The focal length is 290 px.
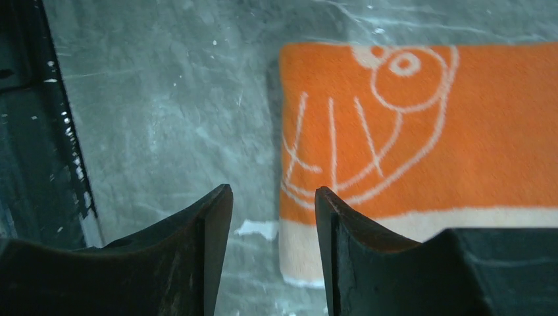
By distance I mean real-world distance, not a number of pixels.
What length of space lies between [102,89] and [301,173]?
0.164m

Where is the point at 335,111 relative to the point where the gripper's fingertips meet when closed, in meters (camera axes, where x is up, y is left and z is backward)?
(0.051, -0.042, -0.056)

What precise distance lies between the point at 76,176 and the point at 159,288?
0.204 metres

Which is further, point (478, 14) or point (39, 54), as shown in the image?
point (478, 14)

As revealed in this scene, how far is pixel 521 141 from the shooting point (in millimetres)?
216

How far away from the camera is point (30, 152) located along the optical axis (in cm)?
21.3

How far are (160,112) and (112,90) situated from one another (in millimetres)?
40

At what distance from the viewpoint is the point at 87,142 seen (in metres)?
0.218

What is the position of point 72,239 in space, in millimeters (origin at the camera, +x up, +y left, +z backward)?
(-65, 166, -222)

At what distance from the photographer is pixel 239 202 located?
230 millimetres

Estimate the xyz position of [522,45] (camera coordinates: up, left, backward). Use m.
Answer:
(0.093, -0.199, -0.236)

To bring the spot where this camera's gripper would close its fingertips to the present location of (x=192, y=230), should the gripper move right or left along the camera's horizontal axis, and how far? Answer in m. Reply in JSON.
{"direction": "left", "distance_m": 0.023}

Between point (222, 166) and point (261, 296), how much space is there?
0.113 metres

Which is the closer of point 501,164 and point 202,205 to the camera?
point 202,205

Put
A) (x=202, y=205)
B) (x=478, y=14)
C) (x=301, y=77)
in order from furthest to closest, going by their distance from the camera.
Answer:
(x=478, y=14) → (x=301, y=77) → (x=202, y=205)

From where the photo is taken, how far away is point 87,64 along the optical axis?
21.4cm

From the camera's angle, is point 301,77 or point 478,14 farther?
point 478,14

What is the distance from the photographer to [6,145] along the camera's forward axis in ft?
0.691

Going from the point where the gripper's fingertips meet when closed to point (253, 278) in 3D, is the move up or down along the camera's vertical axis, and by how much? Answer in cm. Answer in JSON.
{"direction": "down", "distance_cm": 8.2}

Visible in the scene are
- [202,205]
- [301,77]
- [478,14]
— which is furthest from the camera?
[478,14]

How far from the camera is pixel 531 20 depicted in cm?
23.5

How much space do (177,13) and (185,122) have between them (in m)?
0.082

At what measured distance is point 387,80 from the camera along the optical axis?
20.6cm

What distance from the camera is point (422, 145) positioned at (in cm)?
21.1

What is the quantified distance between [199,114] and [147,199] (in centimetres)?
7.9

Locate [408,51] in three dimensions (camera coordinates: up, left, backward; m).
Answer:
(0.076, -0.089, -0.203)

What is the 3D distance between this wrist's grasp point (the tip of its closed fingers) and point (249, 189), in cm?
8.4
